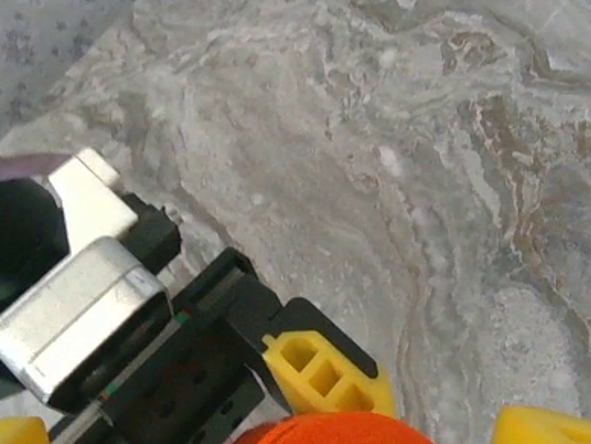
[request] Tell me whether pixel [81, 188] is closer to the camera than pixel [32, 0].
[reply] Yes
[request] From where this photo was taken, how far away is pixel [331, 337]?
[reply] The camera's distance to pixel [331, 337] comes out to 8.1 inches.
[request] Has pixel [31, 435] got more than 2.4 inches of space between it and the camera?
[reply] Yes
[request] What's the range from the camera to pixel [146, 225]?
[reply] The scene depth at pixel [146, 225] is 6.9 inches.
[request] Could you work out the distance between pixel [584, 80] and pixel [81, 188]?
[reply] As the crow flies, pixel [584, 80] to pixel [81, 188] is 15.8 inches.
[request] Pixel [584, 80] is less than 40 inches from camera, true?
[reply] Yes
[request] How far off is pixel [564, 379] from whoever took this picture?
[reply] Measured from the camera, pixel [564, 379] is 14.0 inches away.
[request] Pixel [32, 0] is how far from pixel [331, 337]?
[reply] The segment joining pixel [331, 337] and pixel [32, 0] has a length of 26.6 inches.
